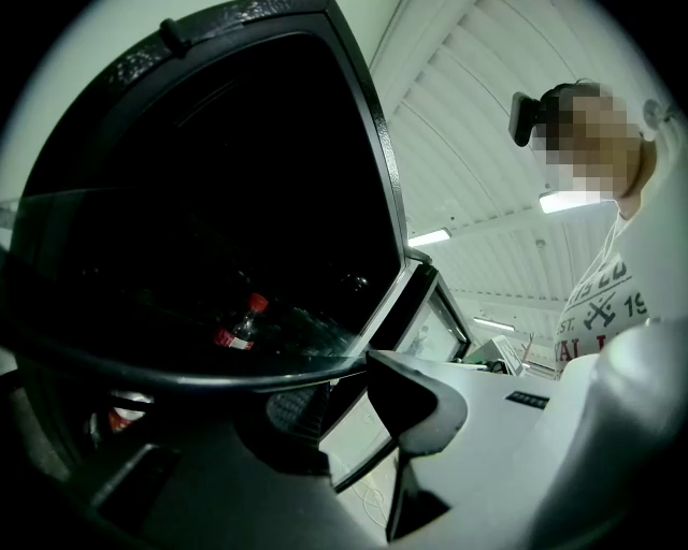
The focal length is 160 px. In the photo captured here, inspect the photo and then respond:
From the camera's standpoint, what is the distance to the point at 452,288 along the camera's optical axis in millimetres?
3618

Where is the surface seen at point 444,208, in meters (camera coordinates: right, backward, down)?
(1.442, -2.039, -0.939)

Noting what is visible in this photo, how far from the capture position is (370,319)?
0.277 metres

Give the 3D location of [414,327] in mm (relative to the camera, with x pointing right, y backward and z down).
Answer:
(142, -307, 110)

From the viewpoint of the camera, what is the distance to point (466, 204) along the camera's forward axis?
1.722m

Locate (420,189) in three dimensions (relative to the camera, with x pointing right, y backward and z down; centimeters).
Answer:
(109.6, -205.8, -121.5)

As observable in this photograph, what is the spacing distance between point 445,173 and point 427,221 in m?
1.007

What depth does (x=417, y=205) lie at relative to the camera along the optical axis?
2.373 m

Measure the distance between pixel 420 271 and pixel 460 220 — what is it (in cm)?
241.9

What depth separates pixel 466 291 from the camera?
3.292 metres

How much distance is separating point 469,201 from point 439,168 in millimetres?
567

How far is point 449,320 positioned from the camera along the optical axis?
0.352 m

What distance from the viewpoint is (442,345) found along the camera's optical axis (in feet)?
1.247

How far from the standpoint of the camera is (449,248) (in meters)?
2.640

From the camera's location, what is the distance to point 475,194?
151.5 cm
